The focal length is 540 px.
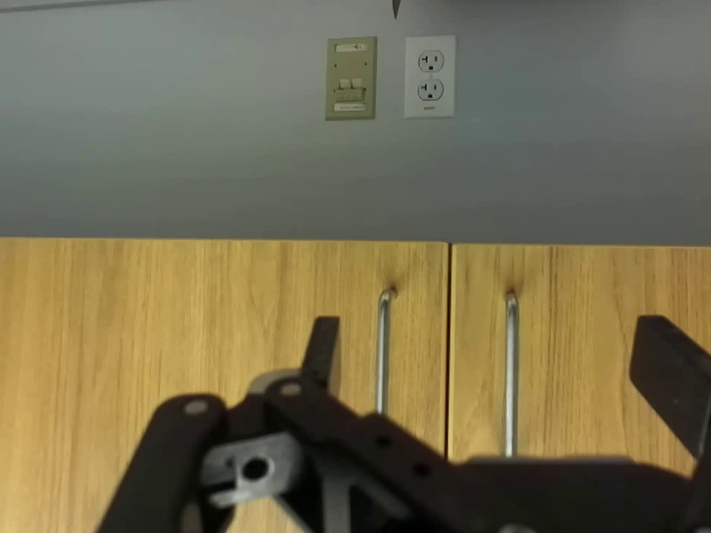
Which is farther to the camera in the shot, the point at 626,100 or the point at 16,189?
the point at 16,189

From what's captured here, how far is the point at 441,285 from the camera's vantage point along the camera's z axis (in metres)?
0.363

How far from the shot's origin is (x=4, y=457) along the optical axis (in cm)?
41.1

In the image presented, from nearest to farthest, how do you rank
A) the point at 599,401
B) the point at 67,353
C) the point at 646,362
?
the point at 646,362 → the point at 599,401 → the point at 67,353

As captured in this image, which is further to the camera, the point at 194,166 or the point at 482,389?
the point at 194,166

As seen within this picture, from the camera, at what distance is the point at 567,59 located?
0.698 meters

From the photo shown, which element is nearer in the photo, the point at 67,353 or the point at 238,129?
the point at 67,353

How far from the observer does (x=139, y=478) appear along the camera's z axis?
3.58 inches

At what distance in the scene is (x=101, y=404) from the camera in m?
0.396

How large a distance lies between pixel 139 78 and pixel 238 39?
0.537 feet

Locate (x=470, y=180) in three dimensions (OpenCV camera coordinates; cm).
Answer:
(15.3, -11.4, 71.5)

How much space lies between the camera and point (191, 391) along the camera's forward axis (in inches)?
15.06

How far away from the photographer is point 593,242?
679 millimetres

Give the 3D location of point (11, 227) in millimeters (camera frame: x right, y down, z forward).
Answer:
(-529, -60, 860)

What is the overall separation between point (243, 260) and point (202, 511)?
299 millimetres

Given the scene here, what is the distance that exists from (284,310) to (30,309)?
0.197m

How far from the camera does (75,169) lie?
2.761 ft

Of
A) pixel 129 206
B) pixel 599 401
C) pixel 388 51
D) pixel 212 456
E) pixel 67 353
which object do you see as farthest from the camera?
pixel 129 206

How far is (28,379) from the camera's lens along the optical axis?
1.347 ft

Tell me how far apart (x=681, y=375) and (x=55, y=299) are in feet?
1.349

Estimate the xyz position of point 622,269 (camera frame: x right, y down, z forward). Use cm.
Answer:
(16.3, 0.2, 32.5)

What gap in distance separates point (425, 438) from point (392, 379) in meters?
0.044

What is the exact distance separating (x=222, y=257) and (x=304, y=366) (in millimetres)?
270
